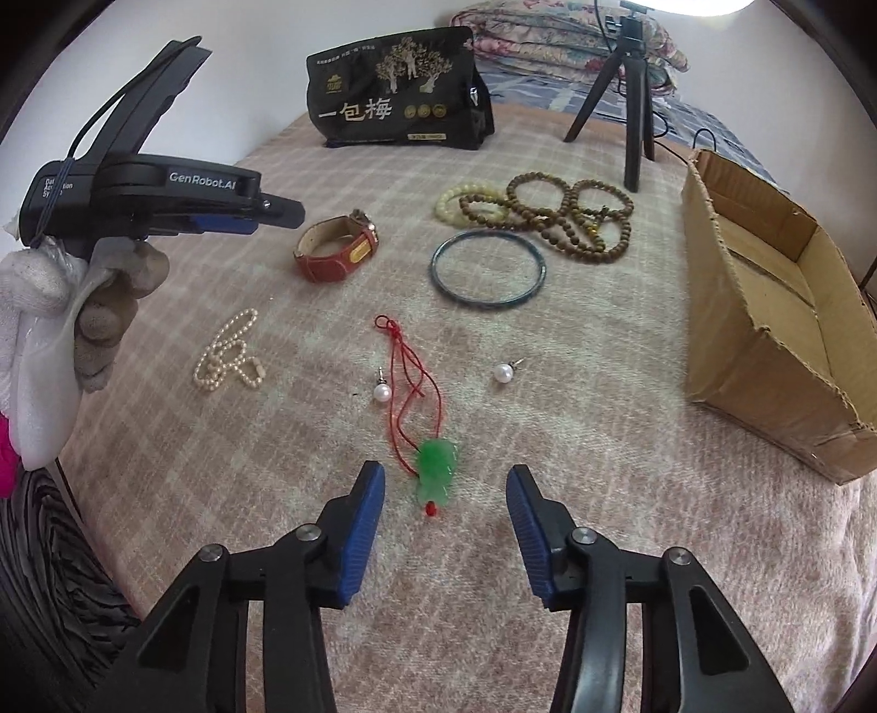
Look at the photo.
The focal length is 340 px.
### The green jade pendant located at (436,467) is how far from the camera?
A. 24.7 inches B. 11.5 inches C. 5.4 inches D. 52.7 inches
C

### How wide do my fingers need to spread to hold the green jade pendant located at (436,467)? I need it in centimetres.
1.5 centimetres

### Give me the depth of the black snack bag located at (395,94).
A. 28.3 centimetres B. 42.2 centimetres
A

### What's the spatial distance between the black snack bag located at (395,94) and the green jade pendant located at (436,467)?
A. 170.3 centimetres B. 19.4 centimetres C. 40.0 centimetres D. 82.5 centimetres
C

